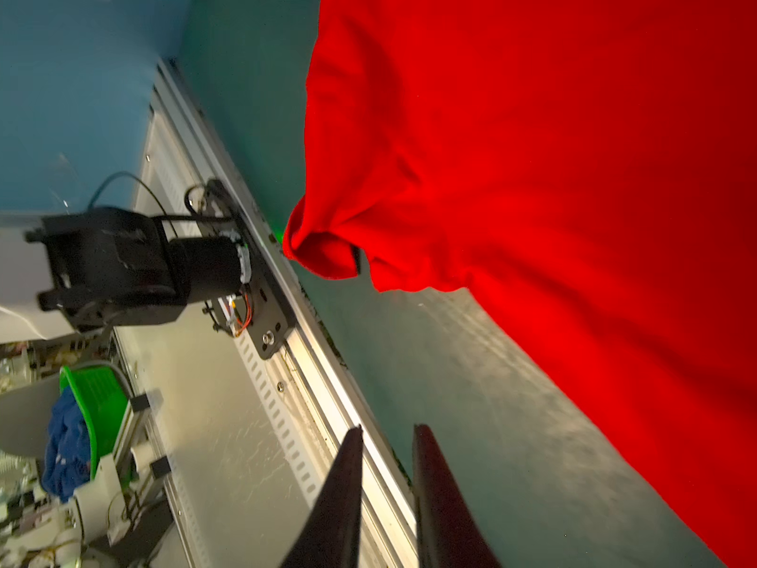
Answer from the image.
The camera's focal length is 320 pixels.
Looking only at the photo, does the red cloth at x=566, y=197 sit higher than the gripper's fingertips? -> Yes.
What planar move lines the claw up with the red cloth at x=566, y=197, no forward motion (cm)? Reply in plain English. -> 9.5 cm to the right and 4.5 cm up, roughly.
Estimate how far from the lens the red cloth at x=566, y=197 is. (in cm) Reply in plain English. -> 16.1 cm, roughly.
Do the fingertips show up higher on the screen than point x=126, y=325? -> No.
